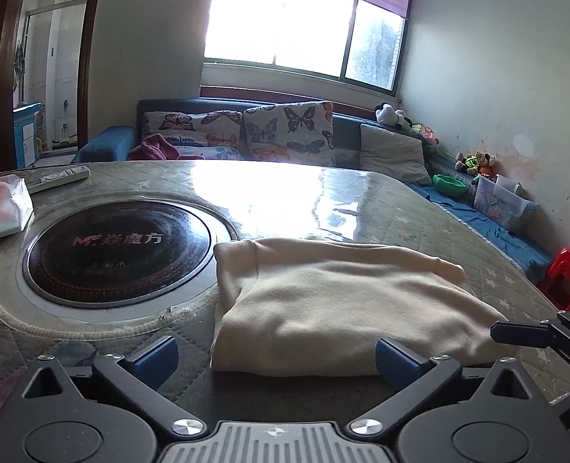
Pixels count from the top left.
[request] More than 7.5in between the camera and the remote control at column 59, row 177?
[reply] yes
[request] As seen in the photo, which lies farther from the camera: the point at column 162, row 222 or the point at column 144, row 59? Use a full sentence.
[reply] Seen from the camera, of the point at column 162, row 222 and the point at column 144, row 59 the further one is the point at column 144, row 59.
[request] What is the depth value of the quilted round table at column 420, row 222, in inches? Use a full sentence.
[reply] The depth at the quilted round table at column 420, row 222 is 20.4in.
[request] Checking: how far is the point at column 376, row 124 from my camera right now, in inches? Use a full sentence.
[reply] The point at column 376, row 124 lies at roughly 89.6in from the camera.
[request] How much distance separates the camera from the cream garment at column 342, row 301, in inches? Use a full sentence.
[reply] Seen from the camera, the cream garment at column 342, row 301 lies at a depth of 9.7in.
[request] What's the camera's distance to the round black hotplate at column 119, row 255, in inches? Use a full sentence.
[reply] Looking through the camera, the round black hotplate at column 119, row 255 is about 11.7in away.
